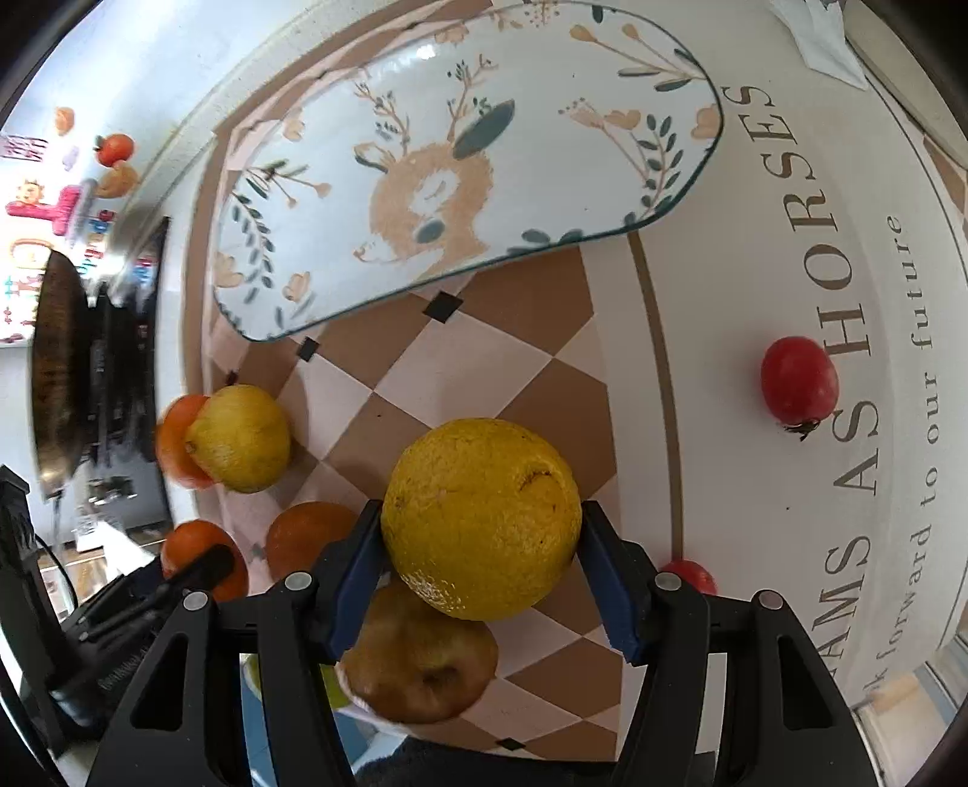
[request] Suppose the fingers open to 2 centimetres. Is the yellow fruit at (482, 507) too wide to slip between them? Answer yes or no.
[reply] Yes.
[request] Which is it for the checkered cloth at (495, 342) to reach the yellow fruit at (482, 507): farther from the camera, or closer to it?
[reply] closer
[request] To put the plate at (532, 126) at the checkered cloth at (495, 342), which way in the frame must it move? Answer with up or down.
[reply] down
